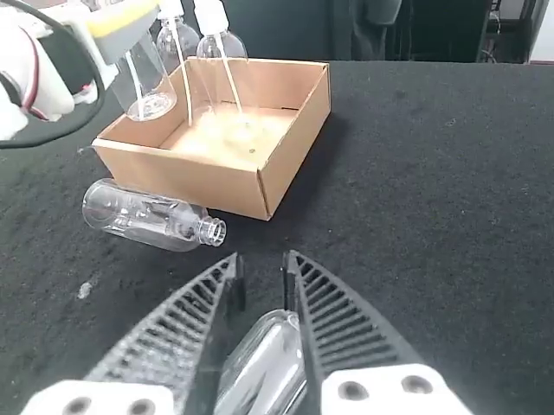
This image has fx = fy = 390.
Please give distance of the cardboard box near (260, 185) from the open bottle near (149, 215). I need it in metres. They're about 0.08 m apart.
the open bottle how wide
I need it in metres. Something like 0.04 m.
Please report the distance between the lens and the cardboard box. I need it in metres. Around 0.26 m.
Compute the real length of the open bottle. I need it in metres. around 0.11 m
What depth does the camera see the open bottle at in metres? That's 0.27 m.
